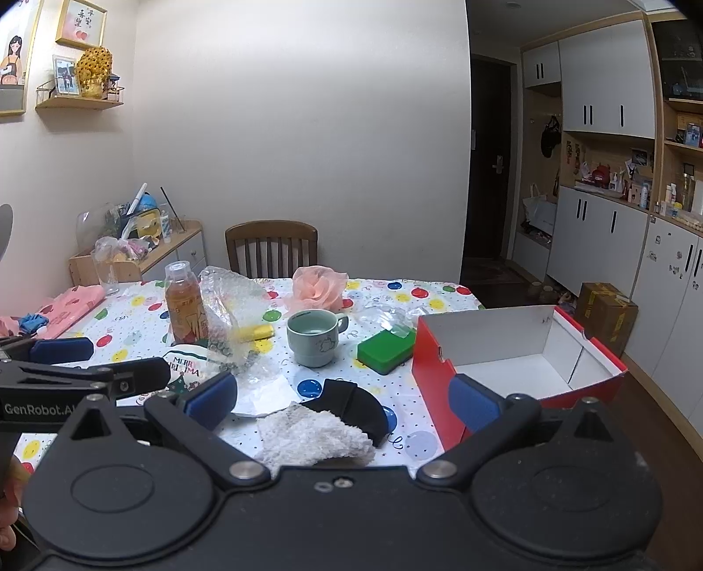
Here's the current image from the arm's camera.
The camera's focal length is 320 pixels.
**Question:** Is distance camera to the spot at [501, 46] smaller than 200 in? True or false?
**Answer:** True

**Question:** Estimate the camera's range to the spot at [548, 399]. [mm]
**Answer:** Roughly 303 mm from the viewpoint.

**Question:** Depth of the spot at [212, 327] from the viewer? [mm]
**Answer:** Depth: 493 mm.

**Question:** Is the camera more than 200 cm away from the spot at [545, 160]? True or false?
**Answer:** True

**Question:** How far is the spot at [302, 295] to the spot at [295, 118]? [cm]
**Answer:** roughly 98.3 cm

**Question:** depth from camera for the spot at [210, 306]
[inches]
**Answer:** Roughly 20.5 in.

